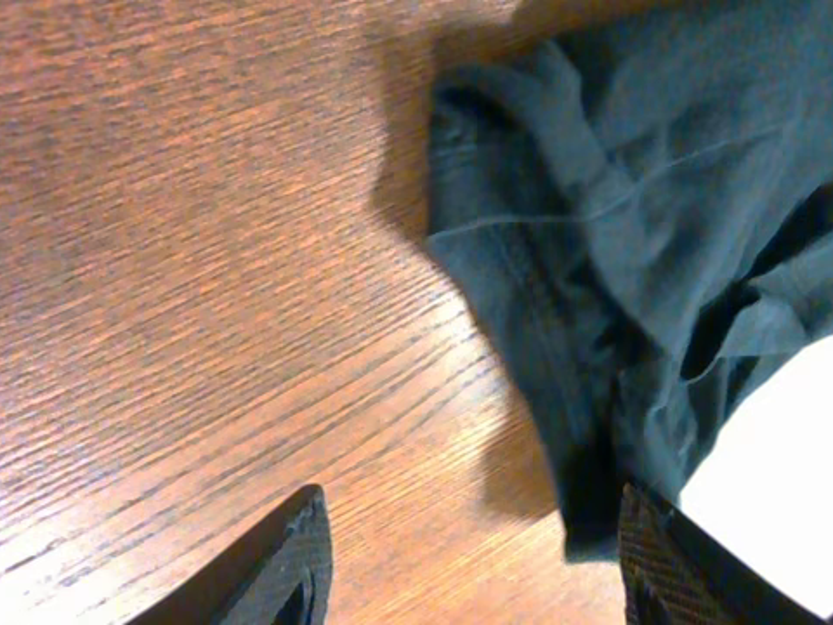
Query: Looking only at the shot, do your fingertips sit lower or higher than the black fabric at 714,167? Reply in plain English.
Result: In the shot, the fingertips appear lower than the black fabric at 714,167.
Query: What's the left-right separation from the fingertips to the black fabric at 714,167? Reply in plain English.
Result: The left/right gap between the gripper fingers and the black fabric at 714,167 measures 2.7 in right.
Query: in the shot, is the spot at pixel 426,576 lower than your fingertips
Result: Yes.
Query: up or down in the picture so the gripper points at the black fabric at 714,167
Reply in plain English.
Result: To point right at the black fabric at 714,167, the image-frame shift for the gripper is up.
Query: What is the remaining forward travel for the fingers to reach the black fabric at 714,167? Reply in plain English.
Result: Along the tool axis, the black fabric at 714,167 sits beyond the tool tip by 3.6 in.
